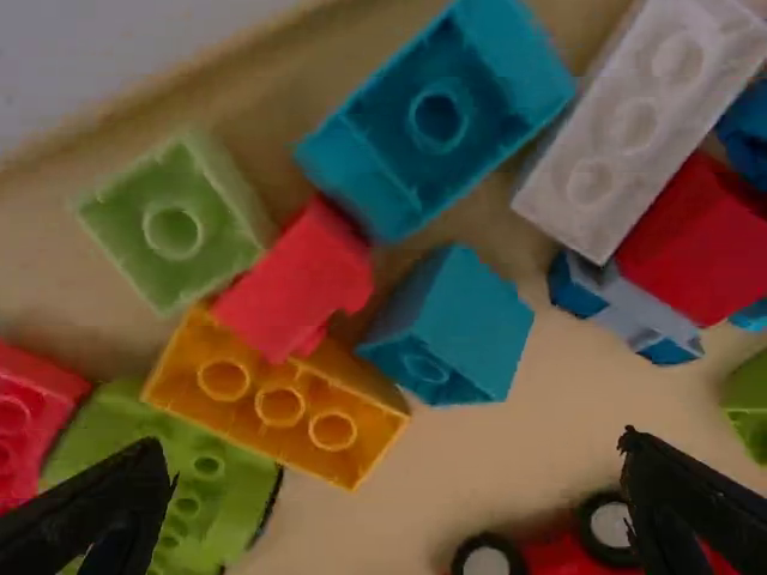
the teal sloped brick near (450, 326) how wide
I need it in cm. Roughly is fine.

roughly 4 centimetres

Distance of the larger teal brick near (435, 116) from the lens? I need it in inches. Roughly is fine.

4 inches.

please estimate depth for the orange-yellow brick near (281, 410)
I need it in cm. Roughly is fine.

I'd estimate 13 centimetres.

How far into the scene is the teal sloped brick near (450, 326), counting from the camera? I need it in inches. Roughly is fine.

Estimated at 5 inches.

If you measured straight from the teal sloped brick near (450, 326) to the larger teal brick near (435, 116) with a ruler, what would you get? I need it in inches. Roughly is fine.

Approximately 2 inches.

